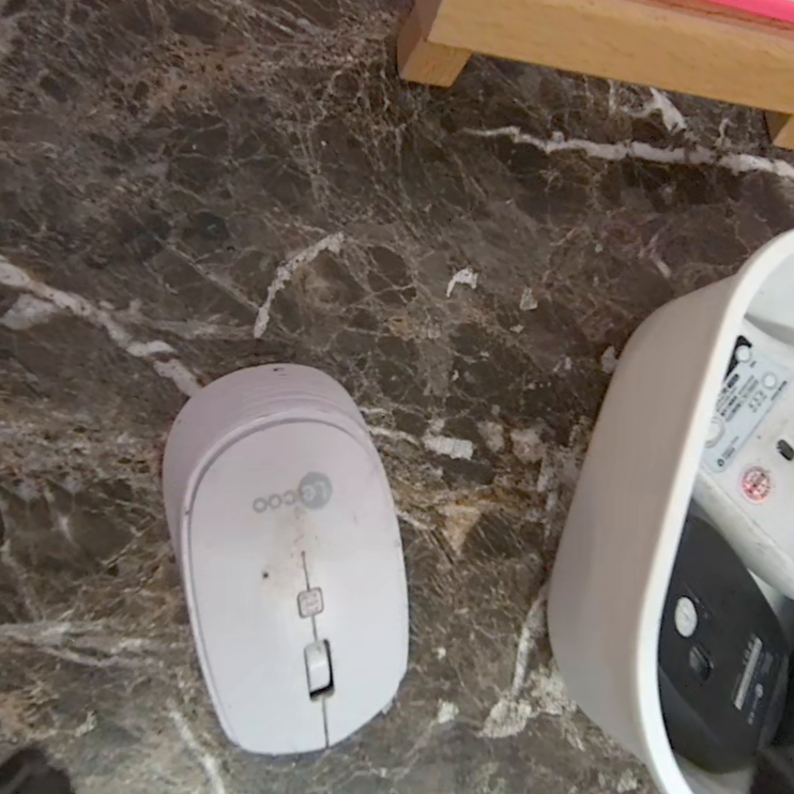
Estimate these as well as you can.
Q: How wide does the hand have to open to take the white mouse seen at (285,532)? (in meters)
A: ~0.056 m
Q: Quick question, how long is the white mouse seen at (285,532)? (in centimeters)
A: ~9.8 cm
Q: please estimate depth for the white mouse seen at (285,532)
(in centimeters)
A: ~17.8 cm
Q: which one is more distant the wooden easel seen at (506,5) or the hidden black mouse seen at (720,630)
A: the hidden black mouse
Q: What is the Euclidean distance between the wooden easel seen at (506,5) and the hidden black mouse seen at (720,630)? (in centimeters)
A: ~17.9 cm
